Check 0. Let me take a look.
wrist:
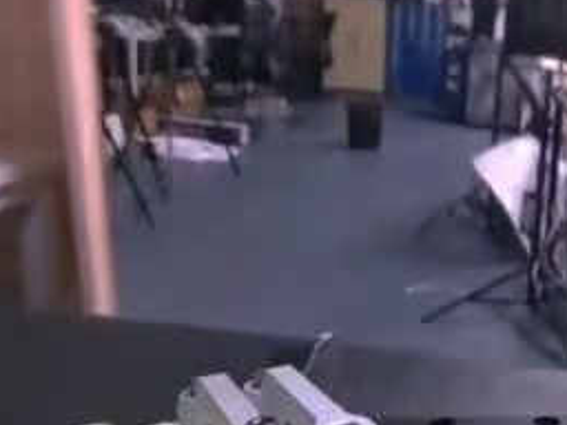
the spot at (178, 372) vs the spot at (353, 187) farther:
the spot at (353, 187)
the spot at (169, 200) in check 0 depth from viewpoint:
4.02 m
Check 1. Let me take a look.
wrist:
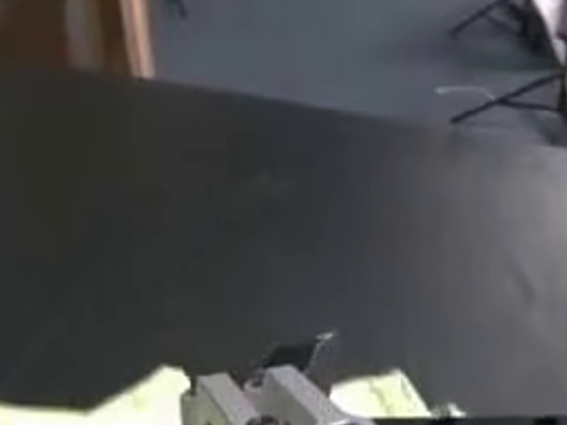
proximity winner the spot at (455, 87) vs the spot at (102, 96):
the spot at (102, 96)
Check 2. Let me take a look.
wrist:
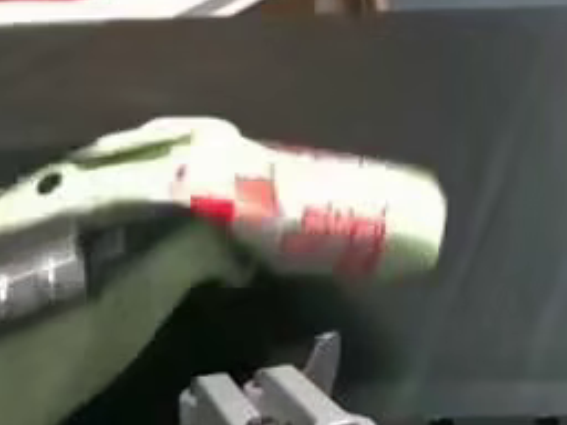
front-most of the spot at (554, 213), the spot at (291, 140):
the spot at (554, 213)
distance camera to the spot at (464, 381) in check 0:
0.53 m
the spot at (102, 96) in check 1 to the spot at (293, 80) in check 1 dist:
2.22 m
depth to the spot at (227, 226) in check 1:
0.47 m
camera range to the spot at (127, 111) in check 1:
0.61 m
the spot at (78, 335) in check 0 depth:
0.64 m
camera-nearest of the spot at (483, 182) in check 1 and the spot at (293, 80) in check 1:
the spot at (483, 182) in check 1
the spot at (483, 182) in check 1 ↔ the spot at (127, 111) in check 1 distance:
0.29 m
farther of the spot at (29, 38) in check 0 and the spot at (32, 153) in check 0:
the spot at (29, 38) in check 0
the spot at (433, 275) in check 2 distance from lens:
0.32 m
